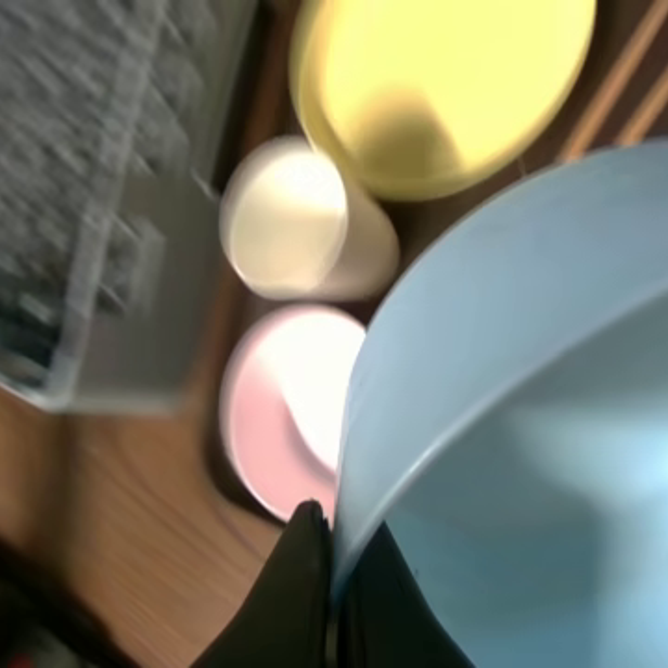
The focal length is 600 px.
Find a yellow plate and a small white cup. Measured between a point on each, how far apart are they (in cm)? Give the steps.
Yellow plate: at (431, 77), depth ≈ 36.3 cm
Small white cup: at (310, 249), depth ≈ 35.2 cm
Difference in the image plane ≈ 12.8 cm
Depth difference = 36.3 - 35.2 = 1.1 cm
Distance = √(difference in the image plane² + depth difference²) = √(12.8² + 1.1²) = 12.8 cm
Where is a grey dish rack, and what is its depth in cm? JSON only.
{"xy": [6, 212], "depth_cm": 56.6}
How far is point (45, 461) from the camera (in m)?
0.539
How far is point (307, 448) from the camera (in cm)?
38.6
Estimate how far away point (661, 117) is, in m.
0.294
